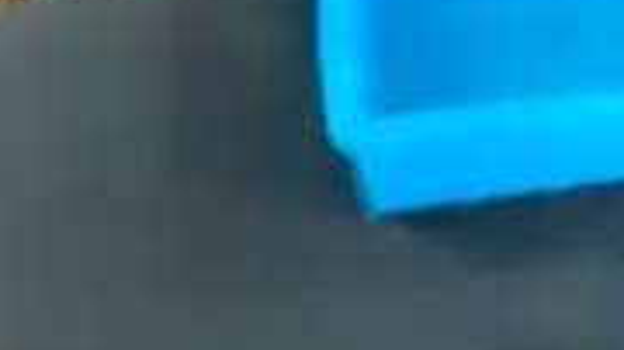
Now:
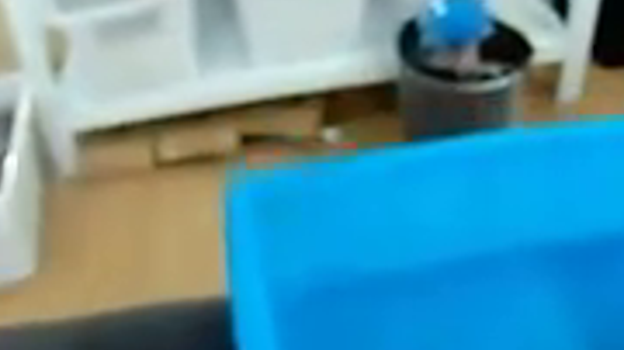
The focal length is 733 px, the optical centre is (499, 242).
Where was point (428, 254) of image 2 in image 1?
out of view
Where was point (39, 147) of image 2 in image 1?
out of view
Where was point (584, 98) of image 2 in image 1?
out of view
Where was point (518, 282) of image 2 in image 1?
out of view
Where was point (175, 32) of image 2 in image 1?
out of view
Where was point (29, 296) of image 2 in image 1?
hidden
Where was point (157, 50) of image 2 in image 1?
out of view
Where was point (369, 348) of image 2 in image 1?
out of view
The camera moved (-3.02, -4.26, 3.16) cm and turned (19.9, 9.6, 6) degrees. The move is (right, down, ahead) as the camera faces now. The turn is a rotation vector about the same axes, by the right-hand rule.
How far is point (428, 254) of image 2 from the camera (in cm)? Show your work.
Same point in image 1: out of view, so can't triangulate
Estimated depth ≈ 34.0 cm
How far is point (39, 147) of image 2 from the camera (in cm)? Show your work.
Same point in image 1: out of view, so can't triangulate
Estimated depth ≈ 127.3 cm
